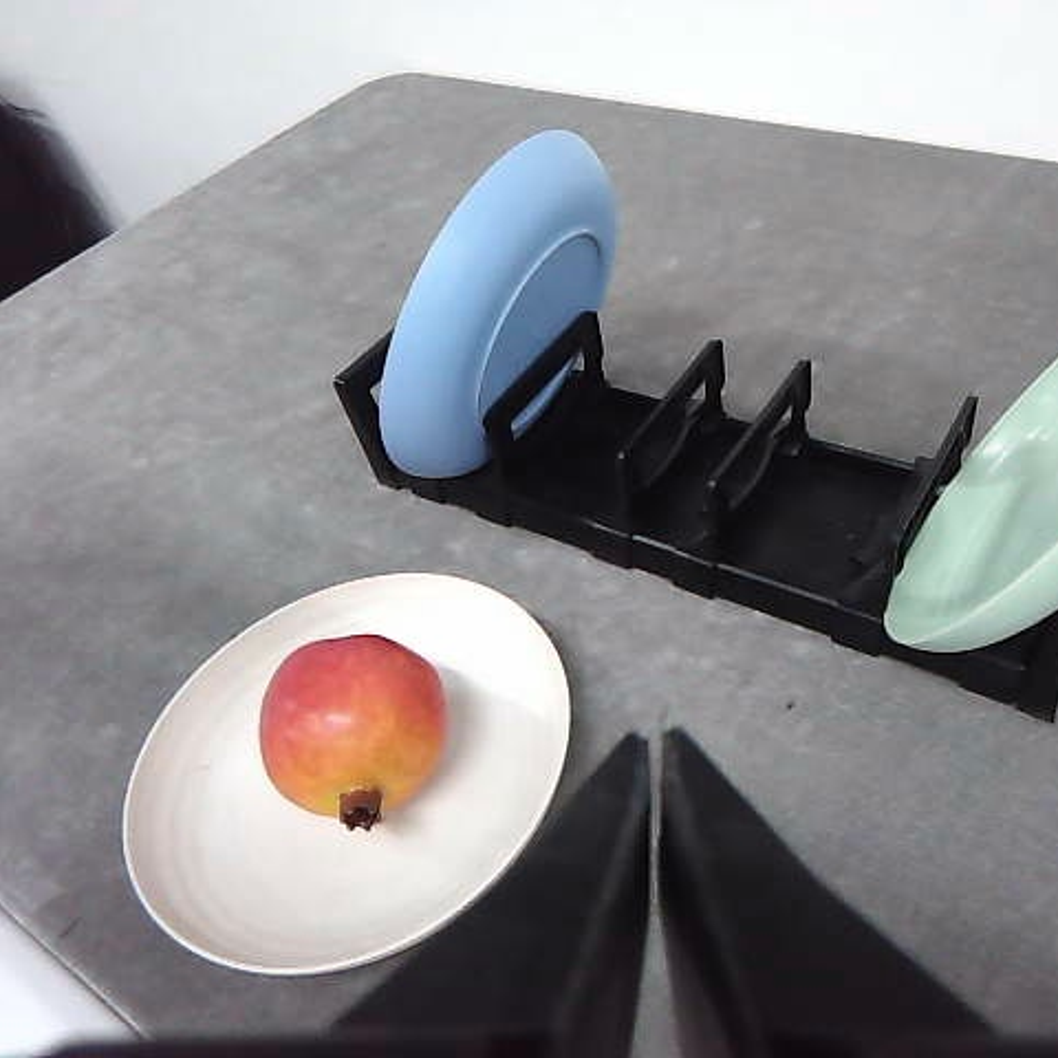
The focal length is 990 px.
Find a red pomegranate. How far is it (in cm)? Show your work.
Position in the image: (351, 724)
Opposite edges: (265, 692), (441, 762)
Size in pixels = √((441 - 265)² + (762 - 692)²) = 189 px
Actual size ≈ 8.0 cm
Depth = focal length · actual size / size in pixels = 990 · 8.0 / 189 = 41.9 cm
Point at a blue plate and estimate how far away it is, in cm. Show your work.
Position in the image: (494, 298)
Opposite edges: (386, 453), (598, 160)
Size in pixels = √((598 - 386)² + (453 - 160)²) = 362 px
Actual size ≈ 18.3 cm
Depth = focal length · actual size / size in pixels = 990 · 18.3 / 362 = 50.0 cm
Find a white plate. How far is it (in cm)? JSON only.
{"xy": [225, 862], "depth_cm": 43.4}
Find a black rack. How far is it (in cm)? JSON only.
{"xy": [719, 508], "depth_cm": 48.0}
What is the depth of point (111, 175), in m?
1.574
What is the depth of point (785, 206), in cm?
77.2
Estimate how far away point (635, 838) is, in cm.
8.7
